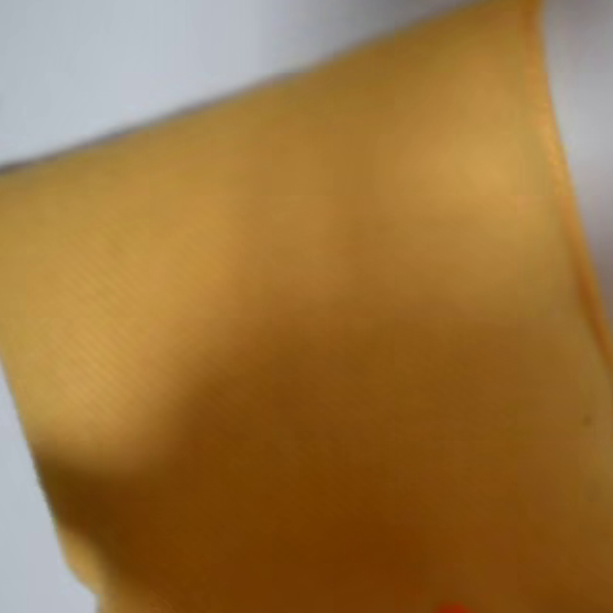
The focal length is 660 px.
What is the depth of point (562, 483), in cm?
11.4
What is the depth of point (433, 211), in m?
0.111
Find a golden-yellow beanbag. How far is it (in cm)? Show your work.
Pixel: (294, 315)
Opposite edges: (43, 481), (601, 315)
Apparent span = √((601 − 43)² + (481 − 315)²) = 582 px
Physical span ≈ 10.6 cm
Distance from the camera = focal length × physical span / apparent span = 660 × 10.6 / 582 = 12.0 cm
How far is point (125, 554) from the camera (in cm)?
12.3
